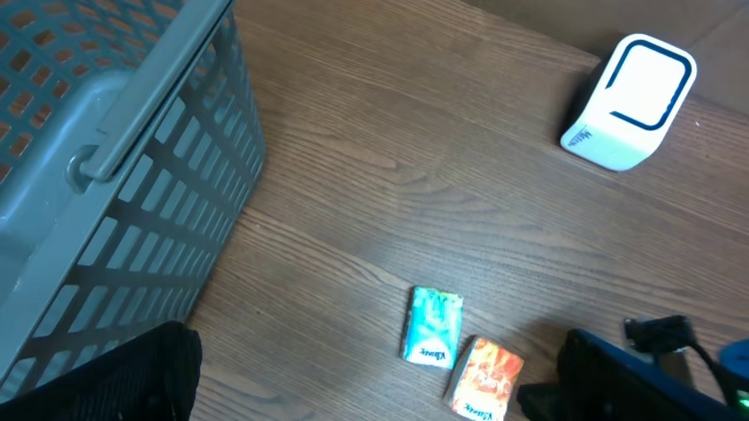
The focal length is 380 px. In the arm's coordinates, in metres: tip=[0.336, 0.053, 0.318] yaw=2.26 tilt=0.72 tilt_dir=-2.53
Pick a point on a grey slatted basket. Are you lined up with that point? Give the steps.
Grey slatted basket: pixel (134, 146)
Spot straight below the gripper: (353, 321)
Gap right in the picture ≈ -0.100 m
Gap up in the picture ≈ 0.076 m
Picture right, in the arm's axes = (cos(yaw), sin(yaw)) = (cos(2.26), sin(2.26)) = (-0.636, 0.772)
Picture up, in the arm's axes = (-sin(yaw), cos(yaw)) = (-0.772, -0.636)
Move = gap right × picture right + gap up × picture up = -0.100 × (-0.636, 0.772) + 0.076 × (-0.772, -0.636) = (0.005, -0.126) m
New position = tip + move = (0.336, 0.053) + (0.005, -0.126) = (0.341, -0.073) m
Distance to move = √(0.005² + (-0.126)²) = 0.126 m
Lined up (within 0.02 m)? 0.126 ≥ 0.02, so no
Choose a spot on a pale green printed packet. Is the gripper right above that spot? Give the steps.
Pale green printed packet: pixel (435, 315)
Spot straight below the gripper: (353, 321)
Gap right in the picture ≈ 0.082 m
Gap up in the picture ≈ 0.007 m
Picture right, in the arm's axes = (cos(yaw), sin(yaw)) = (cos(2.26), sin(2.26)) = (-0.636, 0.772)
Picture up, in the arm's axes = (-sin(yaw), cos(yaw)) = (-0.772, -0.636)
Move = gap right × picture right + gap up × picture up = 0.082 × (-0.636, 0.772) + 0.007 × (-0.772, -0.636) = (-0.058, 0.059) m
New position = tip + move = (0.336, 0.053) + (-0.058, 0.059) = (0.278, 0.112) m
Distance to move = √((-0.058)² + 0.059²) = 0.083 m
Lined up (within 0.02 m)? 0.083 ≥ 0.02, so no
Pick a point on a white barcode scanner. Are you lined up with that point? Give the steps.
White barcode scanner: pixel (614, 133)
Spot straight below the gripper: (353, 321)
Gap right in the picture ≈ 0.278 m
Gap up in the picture ≈ 0.199 m
Picture right, in the arm's axes = (cos(yaw), sin(yaw)) = (cos(2.26), sin(2.26)) = (-0.636, 0.772)
Picture up, in the arm's axes = (-sin(yaw), cos(yaw)) = (-0.772, -0.636)
Move = gap right × picture right + gap up × picture up = 0.278 × (-0.636, 0.772) + 0.199 × (-0.772, -0.636) = (-0.330, 0.088) m
New position = tip + move = (0.336, 0.053) + (-0.330, 0.088) = (0.006, 0.141) m
Distance to move = √((-0.330)² + 0.088²) = 0.342 m
Lined up (within 0.02 m)? 0.342 ≥ 0.02, so no
